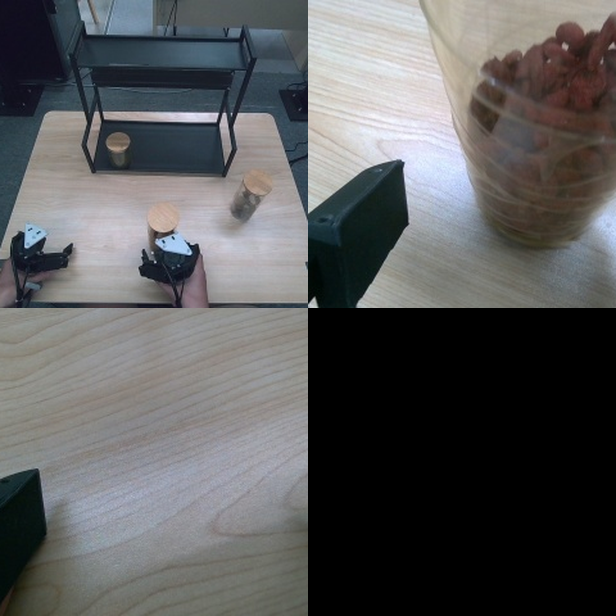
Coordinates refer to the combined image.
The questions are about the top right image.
<question>The surface at (566,263) closer than the surface at (399,212)? (Y/N)</question>
<answer>N</answer>
<question>What's the 3D distance the surface at (447,94) to the surface at (399,212)?</question>
<answer>8.1 cm</answer>
<question>Of the surface at (388,171) and the surface at (427,98), which sits deeper in the scene?</question>
<answer>the surface at (427,98)</answer>
<question>What is the depth value of the surface at (447,94)?</question>
<answer>15.2 cm</answer>
<question>Work out how far the surface at (566,267) is from the camera's viewpoint.</question>
<answer>10.9 cm</answer>
<question>What is the Euclidean distance between the surface at (388,171) and the surface at (566,267)?</question>
<answer>8.0 cm</answer>
